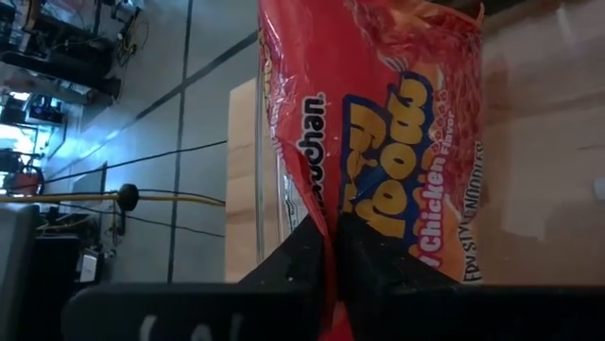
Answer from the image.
- Point <250, 97> and point <54, 87>: how much farther off is the second one? In mm, please.
- 3090 mm
- Straight-line distance, point <107, 217> to point <54, 87>? In mm, please.
- 1669 mm
- Which is the far one, point <329, 176> or point <85, 105>?
- Point <85, 105>
- Report the depth value at point <229, 255>. In mm, please.
- 296 mm
- How far off is point <107, 217> from whoever took this picture? In mm, please.
- 3046 mm
- Distance between point <500, 234> and point <229, 255> please
In mm, please.
- 229 mm
